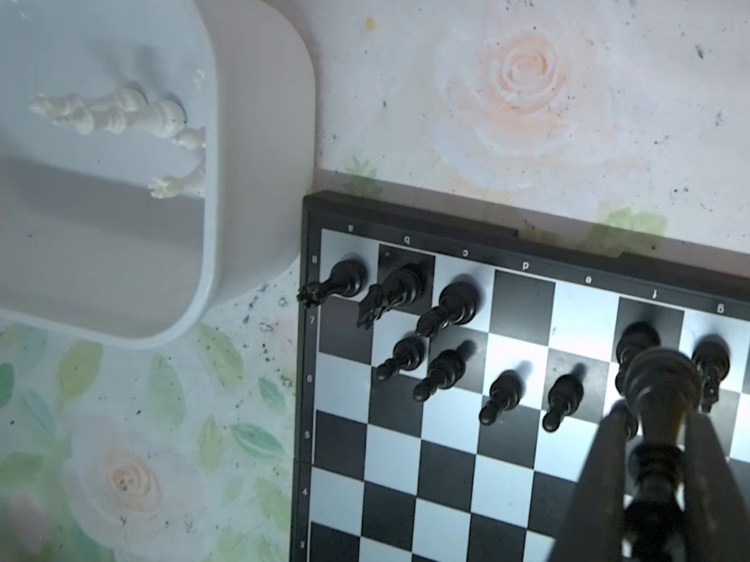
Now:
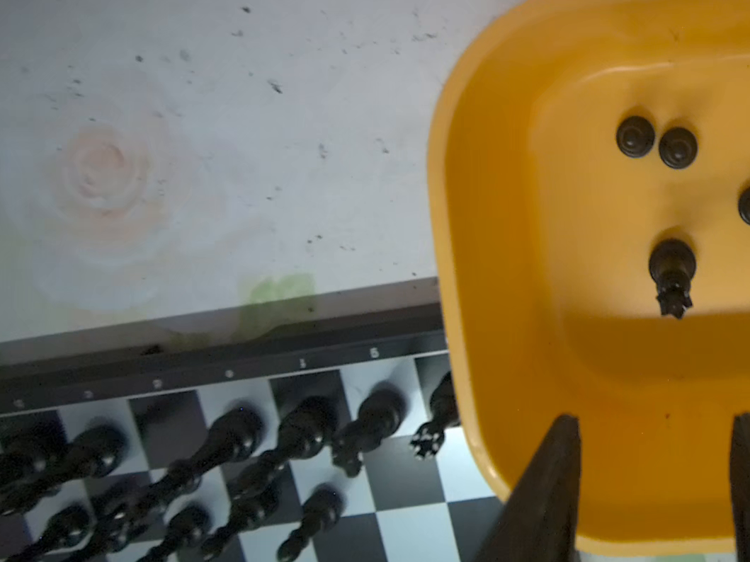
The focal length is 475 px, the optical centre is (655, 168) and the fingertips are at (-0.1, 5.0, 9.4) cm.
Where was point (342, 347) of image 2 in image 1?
[694, 293]
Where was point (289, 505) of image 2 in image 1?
[589, 407]
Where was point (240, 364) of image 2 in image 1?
[601, 276]
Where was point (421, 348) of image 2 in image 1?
out of view
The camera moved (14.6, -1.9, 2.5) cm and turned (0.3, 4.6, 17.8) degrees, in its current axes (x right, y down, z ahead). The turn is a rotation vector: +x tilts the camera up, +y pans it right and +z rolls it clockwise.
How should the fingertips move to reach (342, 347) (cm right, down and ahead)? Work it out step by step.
Same point in image 1: (694, 293)
Lens distortion: small
With the camera's turn undone = (694, 293) rotated by (-0.3, -4.6, -17.8) degrees = (693, 283)
Disparity in x = 693 − 342 = 351 px
Pixels from centre = 693 − 655 = 38 px
Depth = (focal length × move right − pixels from centre × move ahead) / disparity = (475 × 14.6 − 38 × 2.5) / 351 = (6935 − 95) / 351 = 6840 / 351 = 19.5 cm
Right of the camera ≈ -12.8 cm
Down from the camera ≈ 6.8 cm
From the fingertips = (right, down, depth) − fingertips = (-12.8, 6.8, 19.5) − (-0.1, 5.0, 9.4) = (-12.7, 1.8, 10.1) cm
If I closed now, would that point be between the fingertips? no
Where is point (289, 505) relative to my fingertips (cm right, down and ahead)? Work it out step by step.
Same point in image 1: (589, 407)
Lens distortion: small
With the camera's turn undone = (589, 407) rotated by (-0.3, -4.6, -17.8) degrees = (628, 427)
Disparity in x = 628 − 289 = 339 px
Pixels from centre = 628 − 655 = -27 px
Depth = (focal length × move right − pixels from centre × move ahead) / disparity = (475 × 14.6 − (-27) × 2.5) / 339 = (6935 − (-67.5)) / 339 = 7002.5 / 339 = 20.7 cm
Right of the camera ≈ -16.0 cm
Down from the camera ≈ 13.7 cm
From the fingertips = (right, down, depth) − fingertips = (-16.0, 13.7, 20.7) − (-0.1, 5.0, 9.4) = (-15.9, 8.7, 11.3) cm
If I closed now, would that point be between the fingertips? no
